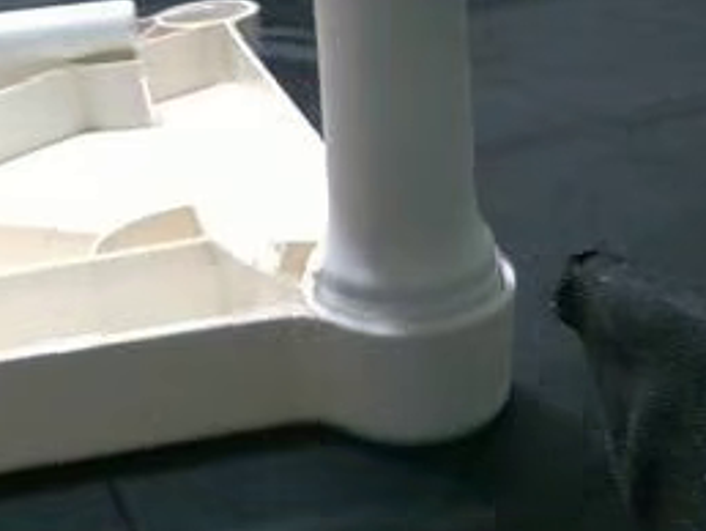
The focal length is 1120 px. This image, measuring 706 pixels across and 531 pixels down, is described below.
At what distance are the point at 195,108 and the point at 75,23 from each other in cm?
7.1

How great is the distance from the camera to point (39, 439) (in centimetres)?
27.4

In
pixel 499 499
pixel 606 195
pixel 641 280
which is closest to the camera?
pixel 641 280

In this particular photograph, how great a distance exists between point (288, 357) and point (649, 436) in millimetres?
188

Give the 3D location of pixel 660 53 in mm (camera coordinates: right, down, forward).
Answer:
(146, -103, 566)

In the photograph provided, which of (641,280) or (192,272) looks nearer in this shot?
(641,280)

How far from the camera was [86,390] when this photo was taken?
0.271 meters

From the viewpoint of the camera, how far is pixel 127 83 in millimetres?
506

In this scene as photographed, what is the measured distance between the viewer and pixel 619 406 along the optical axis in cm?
10.4

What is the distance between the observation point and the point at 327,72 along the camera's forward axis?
0.861ft

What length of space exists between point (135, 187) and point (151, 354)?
0.171 meters

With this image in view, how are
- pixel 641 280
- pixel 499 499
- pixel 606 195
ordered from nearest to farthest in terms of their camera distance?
pixel 641 280 → pixel 499 499 → pixel 606 195

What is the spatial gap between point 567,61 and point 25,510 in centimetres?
38.3

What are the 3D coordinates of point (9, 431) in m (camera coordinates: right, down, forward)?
(-0.086, 0.042, 0.272)

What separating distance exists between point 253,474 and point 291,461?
0.034 feet

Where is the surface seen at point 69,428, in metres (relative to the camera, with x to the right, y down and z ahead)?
(-0.072, 0.041, 0.275)

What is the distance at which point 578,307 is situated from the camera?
0.112 metres

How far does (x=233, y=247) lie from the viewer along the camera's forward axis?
0.305 meters

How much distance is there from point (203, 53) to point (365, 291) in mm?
301

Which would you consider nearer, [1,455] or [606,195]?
[1,455]

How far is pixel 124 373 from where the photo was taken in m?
0.272

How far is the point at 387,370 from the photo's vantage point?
0.275 m

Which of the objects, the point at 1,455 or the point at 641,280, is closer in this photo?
the point at 641,280
